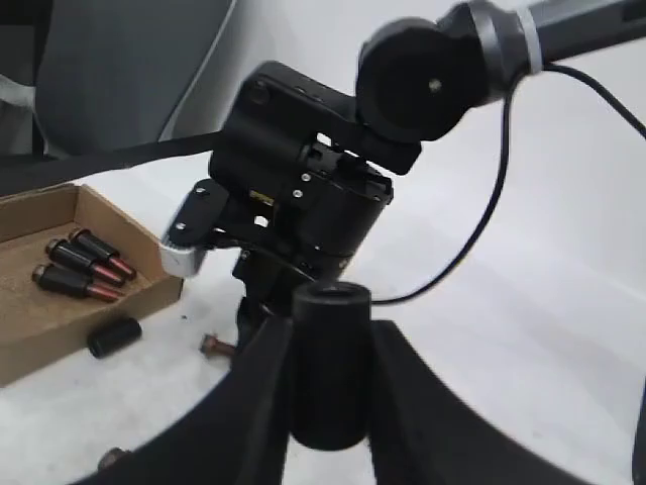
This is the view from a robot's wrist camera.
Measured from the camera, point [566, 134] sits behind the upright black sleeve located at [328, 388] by 56.1 cm.
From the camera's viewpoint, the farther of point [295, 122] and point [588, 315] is point [588, 315].
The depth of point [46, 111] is 108.5 cm.
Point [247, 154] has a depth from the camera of 28.5 cm.
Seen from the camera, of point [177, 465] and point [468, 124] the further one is point [468, 124].
